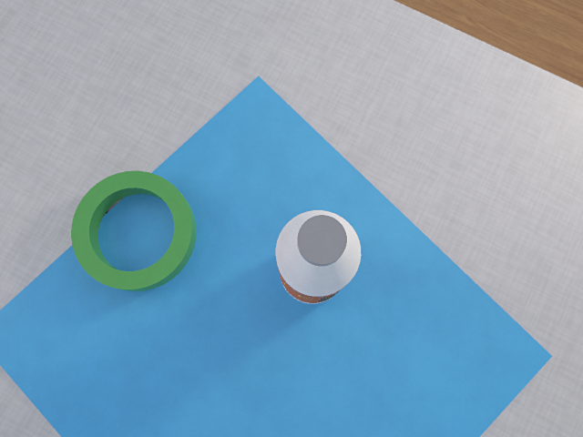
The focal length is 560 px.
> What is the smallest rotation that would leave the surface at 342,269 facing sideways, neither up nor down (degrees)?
25
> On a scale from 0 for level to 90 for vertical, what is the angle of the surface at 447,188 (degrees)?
0
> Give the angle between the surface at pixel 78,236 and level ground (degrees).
0
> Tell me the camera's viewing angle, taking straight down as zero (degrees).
11
